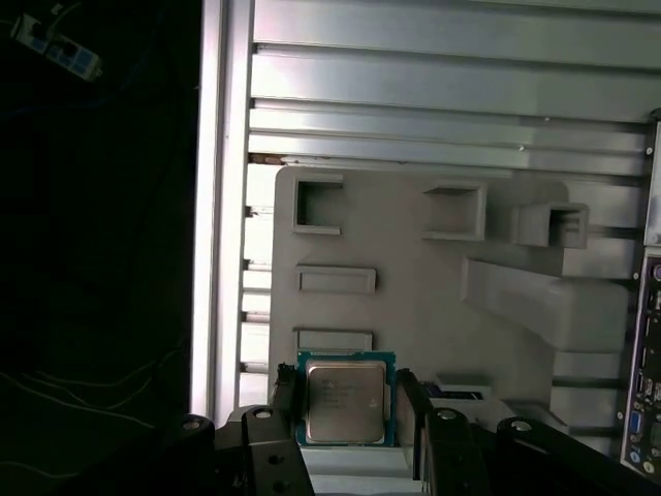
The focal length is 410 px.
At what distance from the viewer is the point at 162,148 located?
1.119 m

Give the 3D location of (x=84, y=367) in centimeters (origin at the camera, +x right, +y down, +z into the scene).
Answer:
(-70.6, 32.2, 117.2)

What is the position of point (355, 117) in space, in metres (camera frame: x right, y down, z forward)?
(0.020, -0.103, 0.303)

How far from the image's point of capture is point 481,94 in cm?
30.2

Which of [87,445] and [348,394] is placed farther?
[87,445]

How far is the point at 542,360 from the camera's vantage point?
31.1cm

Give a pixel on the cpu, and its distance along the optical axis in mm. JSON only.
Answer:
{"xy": [346, 398], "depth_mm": 154}

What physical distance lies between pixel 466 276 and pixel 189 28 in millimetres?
1120

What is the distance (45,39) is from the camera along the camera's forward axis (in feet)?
3.554

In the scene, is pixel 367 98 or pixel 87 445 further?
pixel 87 445

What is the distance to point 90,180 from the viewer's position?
1.121m

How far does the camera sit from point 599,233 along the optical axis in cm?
31.1

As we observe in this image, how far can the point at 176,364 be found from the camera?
1.168 m

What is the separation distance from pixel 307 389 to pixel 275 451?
6.2 centimetres

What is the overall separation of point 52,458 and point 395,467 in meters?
1.314

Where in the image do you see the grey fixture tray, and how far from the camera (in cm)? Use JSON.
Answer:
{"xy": [413, 310], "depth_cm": 30.5}

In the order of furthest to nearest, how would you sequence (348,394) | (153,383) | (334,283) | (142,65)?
(153,383)
(142,65)
(334,283)
(348,394)

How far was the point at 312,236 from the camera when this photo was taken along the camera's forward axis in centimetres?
30.1

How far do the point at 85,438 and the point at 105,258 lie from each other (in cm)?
54.0
